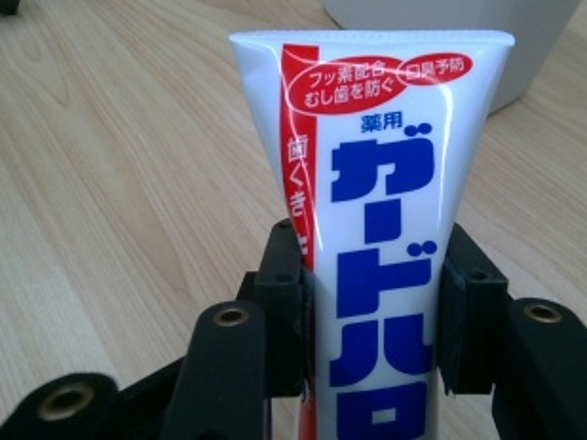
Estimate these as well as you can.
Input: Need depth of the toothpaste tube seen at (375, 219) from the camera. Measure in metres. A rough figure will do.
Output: about 0.08 metres
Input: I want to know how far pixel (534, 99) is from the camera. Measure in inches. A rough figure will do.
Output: about 9 inches
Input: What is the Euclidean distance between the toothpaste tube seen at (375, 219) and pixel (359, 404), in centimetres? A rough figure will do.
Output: about 4 centimetres
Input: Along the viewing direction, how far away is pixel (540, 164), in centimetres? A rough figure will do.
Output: about 21 centimetres
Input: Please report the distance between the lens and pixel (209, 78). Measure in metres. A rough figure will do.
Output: about 0.25 metres
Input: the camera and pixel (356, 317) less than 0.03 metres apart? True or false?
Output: false
